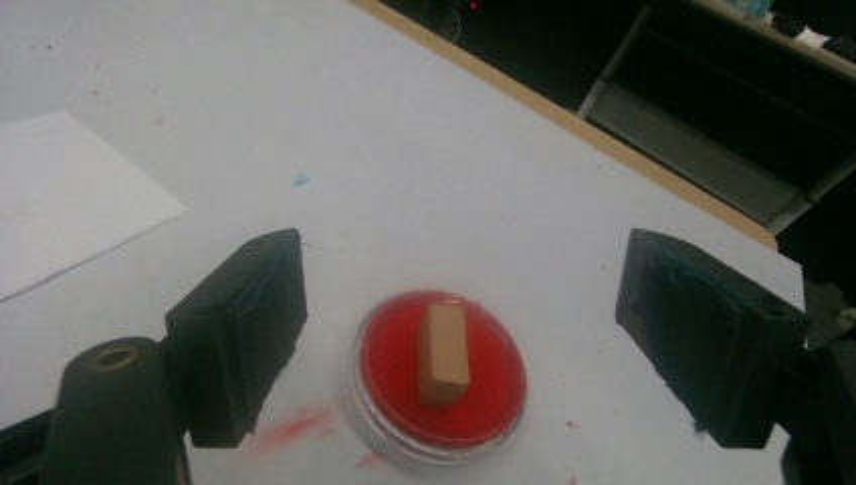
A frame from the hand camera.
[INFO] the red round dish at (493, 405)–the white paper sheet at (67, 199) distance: 22 cm
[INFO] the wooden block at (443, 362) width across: 2 cm
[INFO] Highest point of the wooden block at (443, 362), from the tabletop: 4 cm
